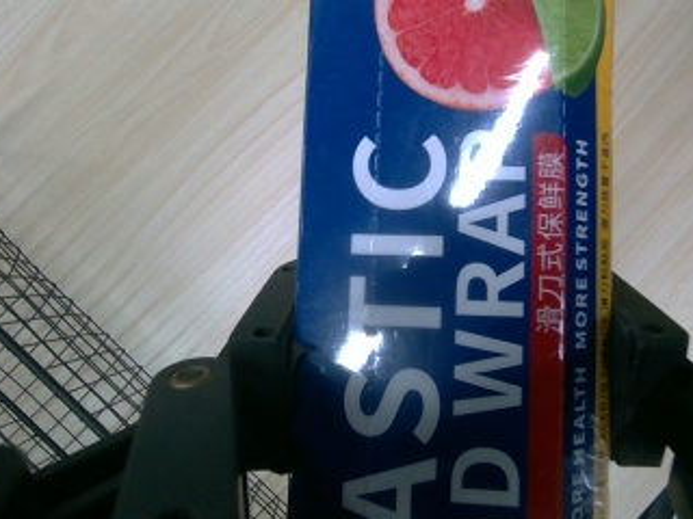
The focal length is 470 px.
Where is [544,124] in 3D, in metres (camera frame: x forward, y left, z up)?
(0.073, -0.032, 0.022)

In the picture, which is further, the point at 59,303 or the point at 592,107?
the point at 59,303

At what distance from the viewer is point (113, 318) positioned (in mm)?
305

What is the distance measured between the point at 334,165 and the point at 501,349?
0.04m

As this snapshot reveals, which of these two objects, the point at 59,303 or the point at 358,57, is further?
the point at 59,303

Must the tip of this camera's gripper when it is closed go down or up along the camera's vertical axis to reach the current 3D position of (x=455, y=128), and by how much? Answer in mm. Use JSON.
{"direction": "up", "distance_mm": 28}

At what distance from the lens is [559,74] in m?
0.07

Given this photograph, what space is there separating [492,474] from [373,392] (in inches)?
0.89

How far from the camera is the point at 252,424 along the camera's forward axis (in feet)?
0.25

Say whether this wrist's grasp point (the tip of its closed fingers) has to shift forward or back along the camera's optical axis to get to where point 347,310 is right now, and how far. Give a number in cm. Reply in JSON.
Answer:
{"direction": "back", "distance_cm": 3.4}

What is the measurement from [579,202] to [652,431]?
39mm

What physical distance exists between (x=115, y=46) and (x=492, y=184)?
1.042ft

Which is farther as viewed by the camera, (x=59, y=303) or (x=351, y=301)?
(x=59, y=303)

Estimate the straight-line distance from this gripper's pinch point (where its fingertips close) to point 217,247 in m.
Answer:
0.22

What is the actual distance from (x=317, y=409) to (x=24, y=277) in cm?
30.0

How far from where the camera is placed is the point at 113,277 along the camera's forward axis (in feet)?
1.00

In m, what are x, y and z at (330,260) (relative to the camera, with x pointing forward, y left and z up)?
(0.077, 0.002, 0.000)

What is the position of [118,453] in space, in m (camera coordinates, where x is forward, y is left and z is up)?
(0.070, 0.033, -0.028)

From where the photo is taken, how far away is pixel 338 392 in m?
0.08

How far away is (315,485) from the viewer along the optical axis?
0.250ft

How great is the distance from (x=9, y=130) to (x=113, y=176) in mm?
69

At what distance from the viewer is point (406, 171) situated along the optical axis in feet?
0.25

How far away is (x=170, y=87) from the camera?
0.31 meters

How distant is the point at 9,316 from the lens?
1.000 feet

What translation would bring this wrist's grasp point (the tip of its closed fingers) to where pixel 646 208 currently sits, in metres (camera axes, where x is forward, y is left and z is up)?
(0.186, -0.181, 0.041)
